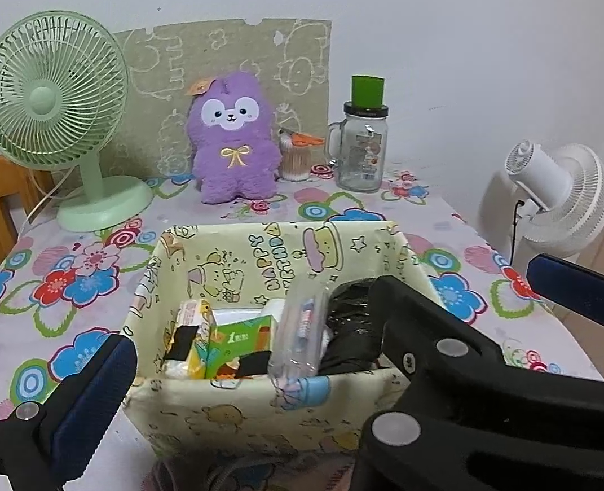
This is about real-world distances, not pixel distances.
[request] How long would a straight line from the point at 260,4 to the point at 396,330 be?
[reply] ~61.0 cm
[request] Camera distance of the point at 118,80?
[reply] ~35.5 cm
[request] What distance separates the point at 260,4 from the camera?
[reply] ~49.6 cm
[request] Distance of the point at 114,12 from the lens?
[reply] ~43.6 cm
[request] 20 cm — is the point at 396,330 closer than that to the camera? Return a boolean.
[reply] True
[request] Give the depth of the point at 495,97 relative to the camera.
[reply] ~68.0 cm
